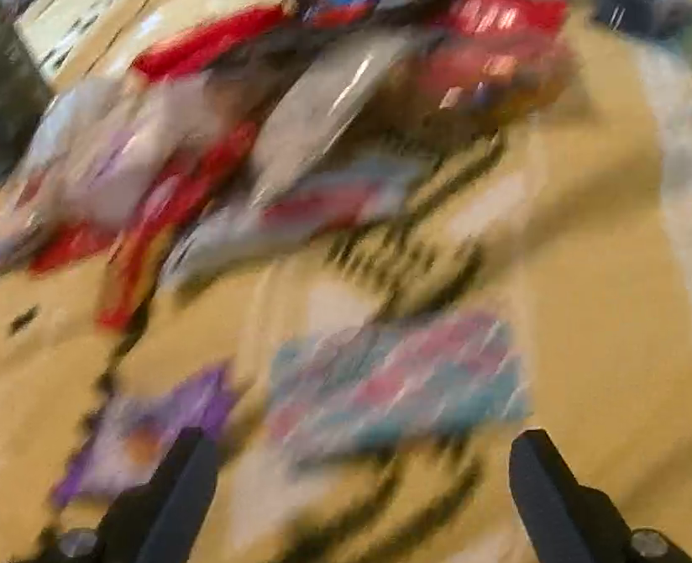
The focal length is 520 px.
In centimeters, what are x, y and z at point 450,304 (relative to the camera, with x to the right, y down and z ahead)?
(3.4, 0.7, 16.6)

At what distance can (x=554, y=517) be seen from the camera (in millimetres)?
83

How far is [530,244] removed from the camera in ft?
0.549

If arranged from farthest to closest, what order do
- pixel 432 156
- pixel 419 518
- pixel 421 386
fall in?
pixel 432 156 → pixel 421 386 → pixel 419 518

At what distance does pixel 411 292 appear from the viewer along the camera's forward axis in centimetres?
17.4

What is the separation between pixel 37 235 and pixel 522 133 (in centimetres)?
27.9

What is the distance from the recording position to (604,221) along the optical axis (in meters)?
0.162

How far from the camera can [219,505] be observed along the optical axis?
0.479 ft

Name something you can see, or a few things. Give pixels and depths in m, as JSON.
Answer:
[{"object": "purple packet", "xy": [146, 436], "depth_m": 0.165}, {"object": "pink-and-teal packet", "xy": [398, 394], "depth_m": 0.149}]

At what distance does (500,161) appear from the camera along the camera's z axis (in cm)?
19.6

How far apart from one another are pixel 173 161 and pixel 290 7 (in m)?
0.147

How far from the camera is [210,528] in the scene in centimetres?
14.2

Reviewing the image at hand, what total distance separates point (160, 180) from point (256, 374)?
0.118 m

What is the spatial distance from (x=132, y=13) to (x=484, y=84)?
1.672 feet

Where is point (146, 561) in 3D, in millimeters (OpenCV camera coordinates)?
(-32, 44, 69)

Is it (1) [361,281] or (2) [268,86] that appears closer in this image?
(1) [361,281]

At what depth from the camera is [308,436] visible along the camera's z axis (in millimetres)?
151

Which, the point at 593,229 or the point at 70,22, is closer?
the point at 593,229
